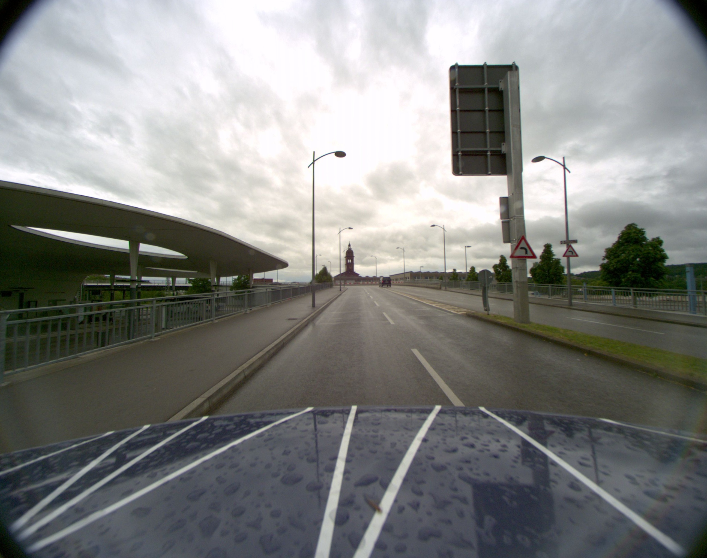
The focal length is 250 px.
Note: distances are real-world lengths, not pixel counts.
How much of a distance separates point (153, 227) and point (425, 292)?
24156 mm

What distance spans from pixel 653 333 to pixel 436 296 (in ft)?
47.5

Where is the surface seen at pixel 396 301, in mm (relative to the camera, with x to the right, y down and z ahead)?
(2946, 1396, 17441)

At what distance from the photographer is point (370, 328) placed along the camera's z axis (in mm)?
8412

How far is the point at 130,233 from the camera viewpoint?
1471 cm

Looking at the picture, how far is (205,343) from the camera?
20.1ft

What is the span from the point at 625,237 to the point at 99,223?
92.1 feet

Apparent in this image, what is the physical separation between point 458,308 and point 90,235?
72.2 feet

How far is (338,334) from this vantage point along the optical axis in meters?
7.70

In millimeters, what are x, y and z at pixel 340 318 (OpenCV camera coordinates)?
(-631, 1608, 11025)

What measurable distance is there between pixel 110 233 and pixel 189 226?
401cm

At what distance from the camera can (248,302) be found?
11124mm

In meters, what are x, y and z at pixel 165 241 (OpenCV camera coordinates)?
(-12.83, -2.74, 16.85)

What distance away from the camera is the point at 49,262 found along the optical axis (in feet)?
86.9

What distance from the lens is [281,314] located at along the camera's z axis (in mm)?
11220

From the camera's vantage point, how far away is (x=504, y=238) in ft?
25.4

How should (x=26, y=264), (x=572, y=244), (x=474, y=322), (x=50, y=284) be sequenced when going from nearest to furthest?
(x=474, y=322)
(x=572, y=244)
(x=26, y=264)
(x=50, y=284)

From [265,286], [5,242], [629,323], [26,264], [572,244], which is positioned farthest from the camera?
[265,286]

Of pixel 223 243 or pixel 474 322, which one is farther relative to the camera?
pixel 223 243

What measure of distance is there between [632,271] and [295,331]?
56.1 feet

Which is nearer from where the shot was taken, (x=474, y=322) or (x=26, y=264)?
(x=474, y=322)

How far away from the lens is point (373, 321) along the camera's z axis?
32.1ft
